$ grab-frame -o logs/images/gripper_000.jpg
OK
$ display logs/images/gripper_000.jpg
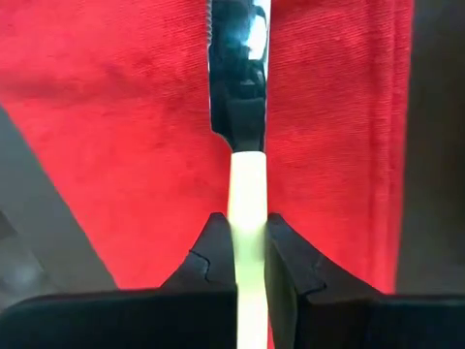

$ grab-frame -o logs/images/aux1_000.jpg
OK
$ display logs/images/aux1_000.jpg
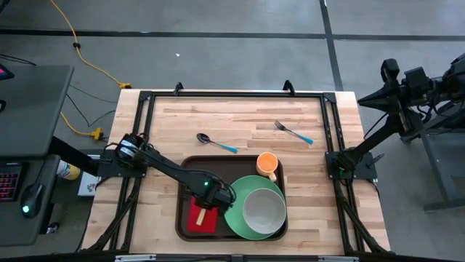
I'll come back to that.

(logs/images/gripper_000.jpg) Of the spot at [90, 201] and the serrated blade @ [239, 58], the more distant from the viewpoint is the spot at [90, 201].
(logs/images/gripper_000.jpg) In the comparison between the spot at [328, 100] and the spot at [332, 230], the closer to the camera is the spot at [328, 100].
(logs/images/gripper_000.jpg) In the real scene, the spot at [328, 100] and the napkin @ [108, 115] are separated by 2.8 in, point to point.
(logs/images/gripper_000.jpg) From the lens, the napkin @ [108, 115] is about 4.1 in away.
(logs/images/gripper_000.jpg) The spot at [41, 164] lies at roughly 4.5 in from the camera.
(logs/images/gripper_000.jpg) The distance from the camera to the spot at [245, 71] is 3.2 in.
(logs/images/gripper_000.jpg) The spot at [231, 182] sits 3.7 in from the camera.
